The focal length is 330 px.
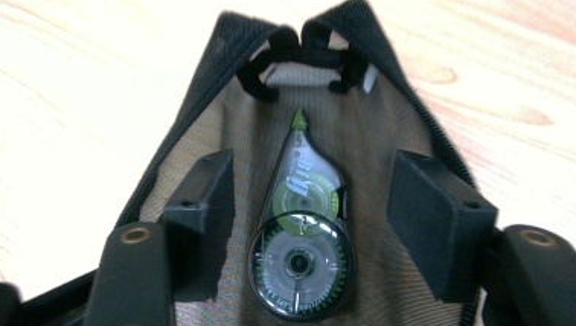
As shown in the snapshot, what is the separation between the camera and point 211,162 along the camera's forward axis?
0.097 m

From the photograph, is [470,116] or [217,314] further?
[470,116]

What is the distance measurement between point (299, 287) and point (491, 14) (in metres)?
0.191

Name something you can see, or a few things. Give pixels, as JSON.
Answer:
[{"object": "clear correction-tape dispenser", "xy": [302, 230]}, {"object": "black mesh pouch", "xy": [209, 70]}]

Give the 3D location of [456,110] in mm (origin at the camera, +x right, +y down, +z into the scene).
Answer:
(90, -28, 179)

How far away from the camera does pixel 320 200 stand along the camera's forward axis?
15.5cm

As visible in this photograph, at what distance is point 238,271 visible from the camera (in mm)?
161

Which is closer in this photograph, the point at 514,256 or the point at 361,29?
the point at 514,256

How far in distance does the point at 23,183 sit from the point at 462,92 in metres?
0.253

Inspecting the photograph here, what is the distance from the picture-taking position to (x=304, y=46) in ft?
0.510

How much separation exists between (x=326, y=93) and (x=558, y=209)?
12.6cm

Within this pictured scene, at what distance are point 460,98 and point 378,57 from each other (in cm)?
7.9

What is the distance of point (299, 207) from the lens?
154 mm

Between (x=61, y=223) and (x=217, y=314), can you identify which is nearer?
(x=217, y=314)

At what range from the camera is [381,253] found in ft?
0.519

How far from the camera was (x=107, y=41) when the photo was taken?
21.5 centimetres

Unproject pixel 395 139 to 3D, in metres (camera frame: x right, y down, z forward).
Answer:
(0.055, -0.012, 0.173)

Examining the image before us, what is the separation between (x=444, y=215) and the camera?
0.245 feet
